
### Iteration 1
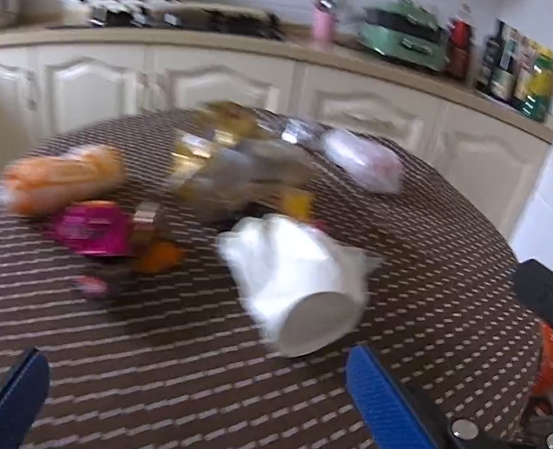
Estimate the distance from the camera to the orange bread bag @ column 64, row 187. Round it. ~27 cm.

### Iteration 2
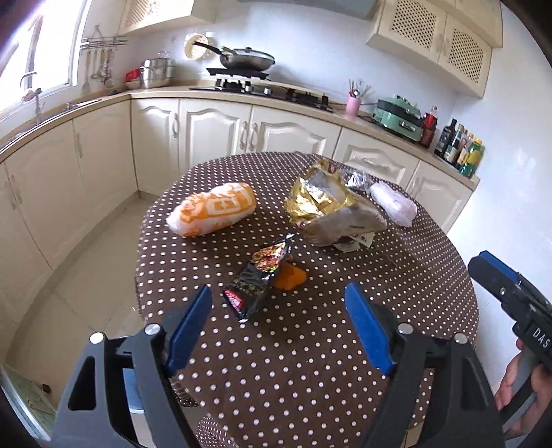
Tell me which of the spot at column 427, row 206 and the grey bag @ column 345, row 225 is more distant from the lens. The spot at column 427, row 206.
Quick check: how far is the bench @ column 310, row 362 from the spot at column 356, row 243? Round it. ~17 cm.
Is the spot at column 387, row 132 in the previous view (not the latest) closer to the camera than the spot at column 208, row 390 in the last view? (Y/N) N.

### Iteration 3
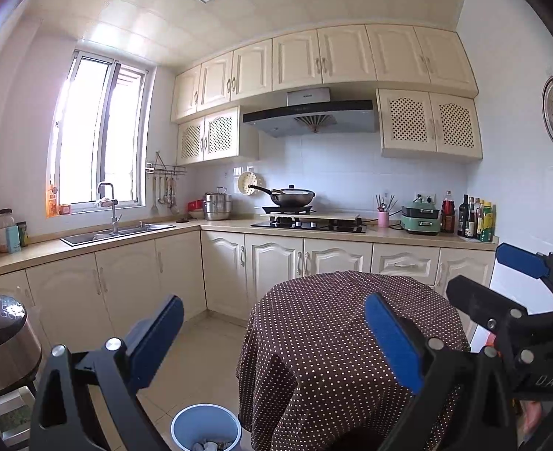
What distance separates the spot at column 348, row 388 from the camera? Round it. ~29 cm.
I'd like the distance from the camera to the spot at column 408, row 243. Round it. ~109 cm.
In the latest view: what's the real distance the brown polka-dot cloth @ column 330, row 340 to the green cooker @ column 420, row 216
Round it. ~108 cm.

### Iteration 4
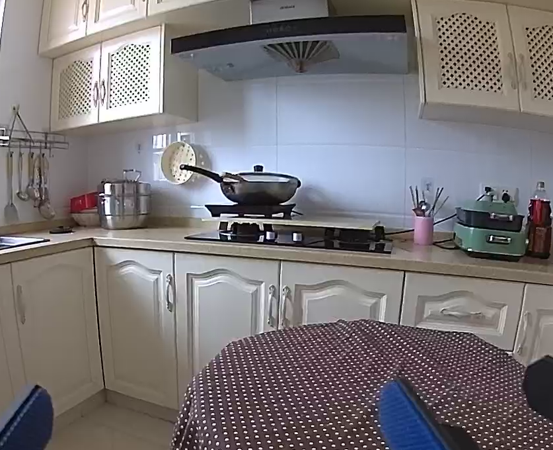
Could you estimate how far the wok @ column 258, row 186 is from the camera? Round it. ~158 cm.
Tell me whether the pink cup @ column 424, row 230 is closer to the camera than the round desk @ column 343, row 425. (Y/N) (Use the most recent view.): N.
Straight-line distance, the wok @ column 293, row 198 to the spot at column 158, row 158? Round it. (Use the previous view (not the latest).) ~133 cm.
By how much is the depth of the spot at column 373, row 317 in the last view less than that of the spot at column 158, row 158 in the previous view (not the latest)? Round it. 58 cm.
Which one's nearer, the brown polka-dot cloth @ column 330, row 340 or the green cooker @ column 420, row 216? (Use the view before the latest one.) The brown polka-dot cloth.
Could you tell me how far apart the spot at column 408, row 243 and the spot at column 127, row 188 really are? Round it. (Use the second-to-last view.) ~221 cm.
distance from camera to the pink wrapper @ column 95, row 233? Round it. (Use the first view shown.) ~23 cm.
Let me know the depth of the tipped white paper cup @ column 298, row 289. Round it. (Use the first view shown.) ~19 cm.
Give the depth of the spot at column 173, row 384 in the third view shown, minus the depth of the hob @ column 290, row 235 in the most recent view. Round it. -54 cm.
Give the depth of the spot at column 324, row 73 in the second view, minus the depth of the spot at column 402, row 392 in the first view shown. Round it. 100 cm.
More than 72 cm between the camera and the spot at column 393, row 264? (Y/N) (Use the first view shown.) N.
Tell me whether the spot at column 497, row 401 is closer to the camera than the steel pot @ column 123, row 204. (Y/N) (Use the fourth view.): Y.
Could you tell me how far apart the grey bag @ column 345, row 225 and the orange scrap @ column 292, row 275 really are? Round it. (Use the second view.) ~8 cm.
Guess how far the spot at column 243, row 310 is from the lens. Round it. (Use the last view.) ~140 cm.
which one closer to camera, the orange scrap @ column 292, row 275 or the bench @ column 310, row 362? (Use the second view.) The bench.
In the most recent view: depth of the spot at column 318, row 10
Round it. ~141 cm.
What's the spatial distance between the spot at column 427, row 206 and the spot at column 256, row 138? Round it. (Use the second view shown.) ~95 cm.
